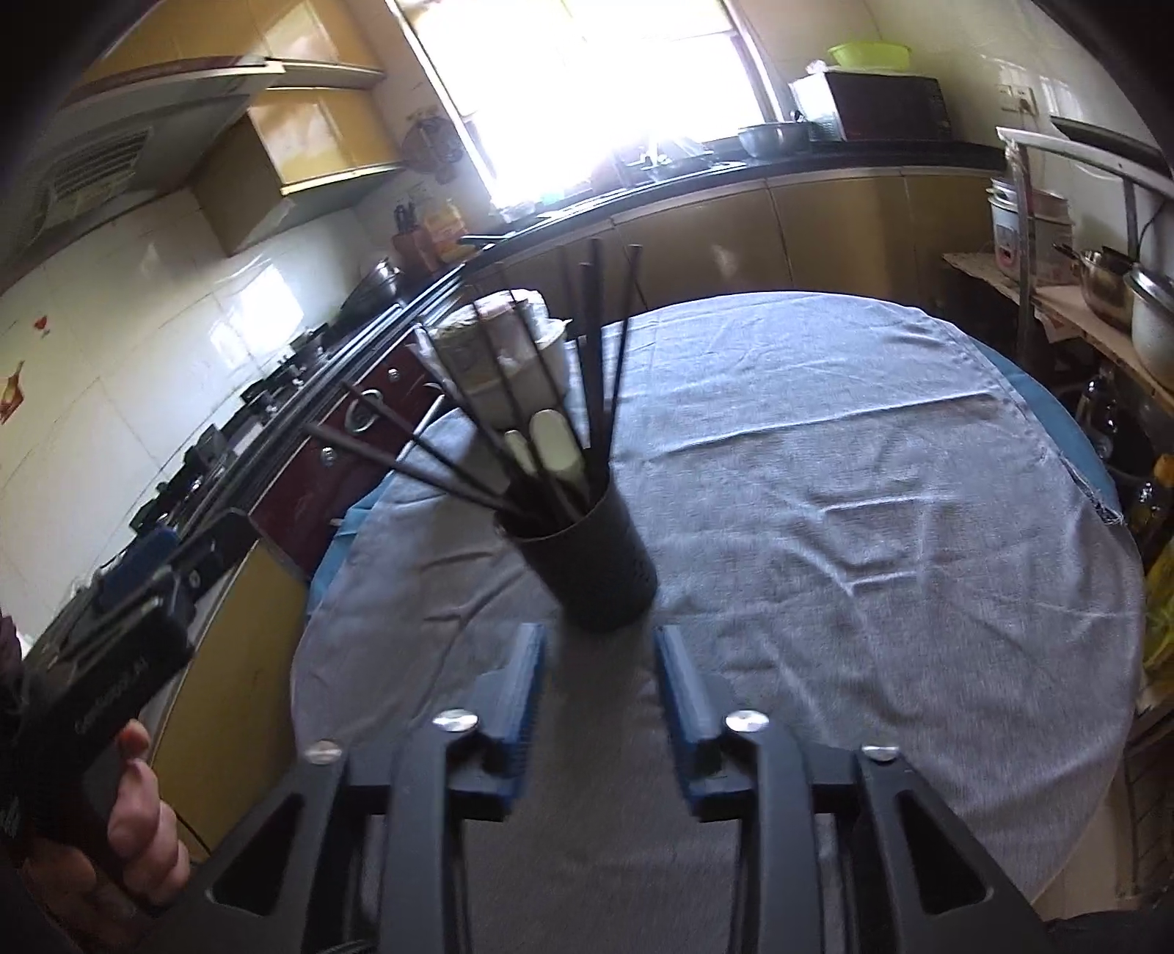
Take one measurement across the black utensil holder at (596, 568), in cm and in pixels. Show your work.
Physical span ≈ 6.7 cm
Edge pixels: (541, 579), (638, 535)
Apparent span = √((638 − 541)² + (579 − 535)²) = 107 px
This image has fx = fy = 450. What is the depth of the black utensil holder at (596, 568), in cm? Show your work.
Depth = focal length × physical span / apparent span = 450 × 6.7 / 107 = 28.2 cm
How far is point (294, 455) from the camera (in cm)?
53.9
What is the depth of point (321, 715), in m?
0.349
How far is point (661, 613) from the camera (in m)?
0.305
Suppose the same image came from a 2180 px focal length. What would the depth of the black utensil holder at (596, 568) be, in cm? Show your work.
Depth = focal length × physical span / apparent span = 2180 × 6.7 / 107 = 136.5 cm
